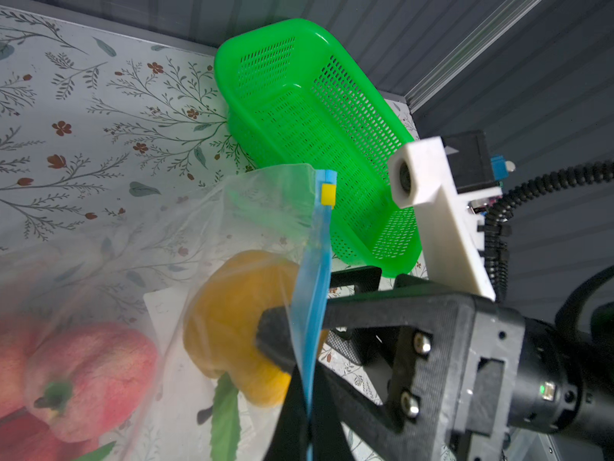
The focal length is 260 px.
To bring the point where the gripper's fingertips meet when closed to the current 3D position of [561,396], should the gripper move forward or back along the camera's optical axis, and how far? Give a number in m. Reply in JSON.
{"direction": "forward", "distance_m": 0.018}

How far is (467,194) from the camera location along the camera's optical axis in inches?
4.87

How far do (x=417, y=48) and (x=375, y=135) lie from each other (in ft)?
0.894

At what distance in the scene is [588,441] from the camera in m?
0.114

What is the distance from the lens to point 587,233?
0.490m

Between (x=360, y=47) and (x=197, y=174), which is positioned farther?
(x=360, y=47)

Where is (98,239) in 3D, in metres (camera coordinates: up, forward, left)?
(-0.009, 0.278, 0.222)

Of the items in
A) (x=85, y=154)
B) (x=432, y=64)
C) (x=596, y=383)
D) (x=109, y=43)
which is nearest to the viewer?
(x=596, y=383)

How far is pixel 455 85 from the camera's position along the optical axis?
2.154ft

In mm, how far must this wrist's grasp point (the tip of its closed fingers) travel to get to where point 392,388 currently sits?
39

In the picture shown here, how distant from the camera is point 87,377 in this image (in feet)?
0.686

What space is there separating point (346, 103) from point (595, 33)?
0.464 metres

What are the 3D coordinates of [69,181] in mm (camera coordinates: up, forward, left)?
(49, 282, 255)

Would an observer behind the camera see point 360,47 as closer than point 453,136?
No

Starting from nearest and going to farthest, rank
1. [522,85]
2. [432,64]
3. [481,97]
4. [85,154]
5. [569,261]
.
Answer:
[85,154]
[569,261]
[522,85]
[481,97]
[432,64]

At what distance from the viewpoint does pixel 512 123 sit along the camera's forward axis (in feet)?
1.865

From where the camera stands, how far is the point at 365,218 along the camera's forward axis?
48.4 cm

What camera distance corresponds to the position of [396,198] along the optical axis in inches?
5.59

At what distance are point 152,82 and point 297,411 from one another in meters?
0.430

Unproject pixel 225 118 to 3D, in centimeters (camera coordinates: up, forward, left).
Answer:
(16.1, 39.9, 12.6)

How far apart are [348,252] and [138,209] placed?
0.276 metres

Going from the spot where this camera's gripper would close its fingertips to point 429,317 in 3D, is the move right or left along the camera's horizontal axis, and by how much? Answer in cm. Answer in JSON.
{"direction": "right", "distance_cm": 4.7}

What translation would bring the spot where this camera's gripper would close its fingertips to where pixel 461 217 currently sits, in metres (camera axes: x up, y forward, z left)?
(0.056, 0.024, -0.070)

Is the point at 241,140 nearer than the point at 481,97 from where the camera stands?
Yes

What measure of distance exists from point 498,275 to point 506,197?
0.038 metres

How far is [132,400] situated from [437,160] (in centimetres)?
28.7

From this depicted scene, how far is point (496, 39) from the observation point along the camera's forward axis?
576 mm
